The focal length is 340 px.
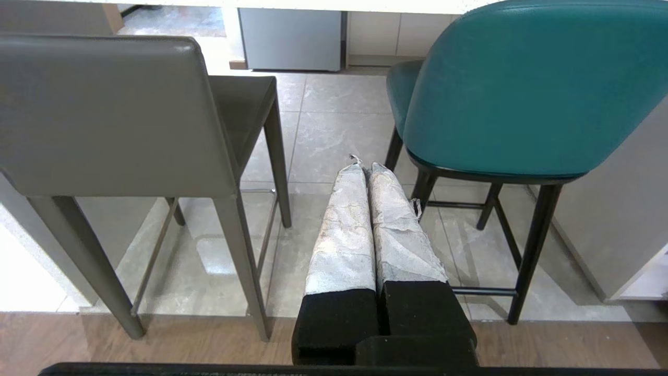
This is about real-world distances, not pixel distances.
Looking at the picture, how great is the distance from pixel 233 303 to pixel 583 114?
968 millimetres

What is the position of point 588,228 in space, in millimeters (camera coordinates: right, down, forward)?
(766, 108, 1016)

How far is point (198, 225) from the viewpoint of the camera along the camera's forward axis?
4.074ft

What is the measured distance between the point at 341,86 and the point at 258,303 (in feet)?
5.248

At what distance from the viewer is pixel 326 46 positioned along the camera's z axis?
2146 millimetres

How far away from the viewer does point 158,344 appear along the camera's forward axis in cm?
92.6

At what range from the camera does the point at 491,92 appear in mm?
493

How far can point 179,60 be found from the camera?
41.7 cm

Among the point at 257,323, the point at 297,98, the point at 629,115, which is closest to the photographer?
the point at 629,115

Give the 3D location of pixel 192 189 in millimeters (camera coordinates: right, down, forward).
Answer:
(-240, -6, 568)

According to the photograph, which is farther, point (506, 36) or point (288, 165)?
point (288, 165)

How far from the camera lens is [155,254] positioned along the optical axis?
38.46 inches

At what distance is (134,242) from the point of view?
1.181 metres

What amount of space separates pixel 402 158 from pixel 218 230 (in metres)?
0.866

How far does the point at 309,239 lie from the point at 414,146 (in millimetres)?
668

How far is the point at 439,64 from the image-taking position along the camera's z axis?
499mm

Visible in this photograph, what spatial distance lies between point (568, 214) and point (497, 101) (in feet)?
2.717

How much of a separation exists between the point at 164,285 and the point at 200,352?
0.868 feet

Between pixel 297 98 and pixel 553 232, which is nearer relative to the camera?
pixel 553 232

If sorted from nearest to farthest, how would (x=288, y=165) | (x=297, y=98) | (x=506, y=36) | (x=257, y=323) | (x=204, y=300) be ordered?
1. (x=506, y=36)
2. (x=257, y=323)
3. (x=204, y=300)
4. (x=288, y=165)
5. (x=297, y=98)

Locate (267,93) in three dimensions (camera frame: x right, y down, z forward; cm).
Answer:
(-16.0, -23.7, 80.8)

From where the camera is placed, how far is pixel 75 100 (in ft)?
1.490

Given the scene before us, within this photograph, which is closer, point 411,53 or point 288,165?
point 288,165
